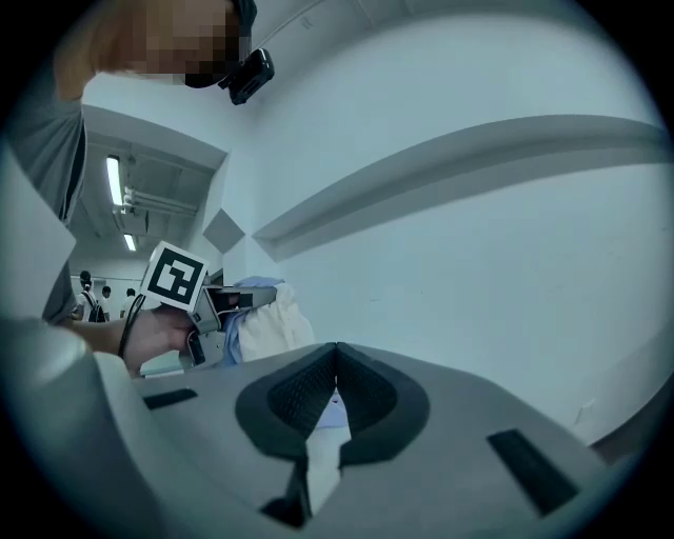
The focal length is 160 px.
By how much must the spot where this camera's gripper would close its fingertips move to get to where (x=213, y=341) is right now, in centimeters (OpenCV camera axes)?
(-15.3, 4.5, 5.9)

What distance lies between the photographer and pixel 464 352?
1.327ft

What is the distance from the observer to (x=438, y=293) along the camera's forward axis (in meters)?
0.476

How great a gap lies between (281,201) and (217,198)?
489 millimetres

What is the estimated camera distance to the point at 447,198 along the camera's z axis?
18.60 inches

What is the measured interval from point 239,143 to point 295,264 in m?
1.069

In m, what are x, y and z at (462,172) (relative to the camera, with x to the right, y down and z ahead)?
(0.458, -0.342, 0.437)

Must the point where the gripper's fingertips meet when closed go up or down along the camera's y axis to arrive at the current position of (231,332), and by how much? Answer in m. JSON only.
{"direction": "down", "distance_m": 0.041}

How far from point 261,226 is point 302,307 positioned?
1.554ft

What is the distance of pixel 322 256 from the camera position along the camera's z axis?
0.748m

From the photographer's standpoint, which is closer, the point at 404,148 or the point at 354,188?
the point at 404,148

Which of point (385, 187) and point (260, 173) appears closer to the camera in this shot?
point (385, 187)

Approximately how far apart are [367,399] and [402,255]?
1.777 ft

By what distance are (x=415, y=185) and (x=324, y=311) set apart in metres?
0.652

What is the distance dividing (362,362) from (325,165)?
0.659 metres

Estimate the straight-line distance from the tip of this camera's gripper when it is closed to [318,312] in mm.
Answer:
660

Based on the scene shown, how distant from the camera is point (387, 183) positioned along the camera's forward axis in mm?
582

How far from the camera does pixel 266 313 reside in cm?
23.2

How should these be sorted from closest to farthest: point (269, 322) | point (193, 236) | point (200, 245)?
point (269, 322), point (200, 245), point (193, 236)

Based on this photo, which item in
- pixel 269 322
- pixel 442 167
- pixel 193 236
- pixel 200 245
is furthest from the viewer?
pixel 193 236

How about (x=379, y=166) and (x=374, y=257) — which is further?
(x=374, y=257)

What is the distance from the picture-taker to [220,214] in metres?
0.751

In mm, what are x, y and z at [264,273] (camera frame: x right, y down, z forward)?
(-411, 40, 870)

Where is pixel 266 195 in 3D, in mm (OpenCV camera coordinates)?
(-371, -380, 773)

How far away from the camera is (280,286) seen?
0.270 metres

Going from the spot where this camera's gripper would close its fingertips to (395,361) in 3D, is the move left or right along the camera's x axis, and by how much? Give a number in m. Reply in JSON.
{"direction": "right", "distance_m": 0.040}

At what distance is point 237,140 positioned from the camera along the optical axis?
91.4cm
